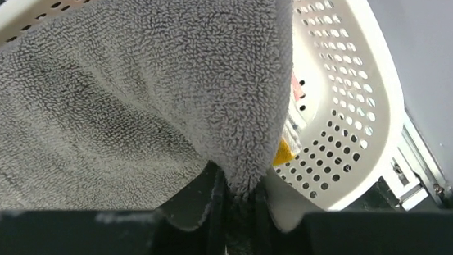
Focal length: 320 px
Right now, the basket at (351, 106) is 0.155 metres from the gripper tips.
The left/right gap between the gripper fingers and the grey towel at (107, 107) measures 0.059 metres left.
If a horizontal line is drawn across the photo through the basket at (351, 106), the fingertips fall below it.
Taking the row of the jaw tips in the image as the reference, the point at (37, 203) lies below it.
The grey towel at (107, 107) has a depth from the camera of 0.143 metres.
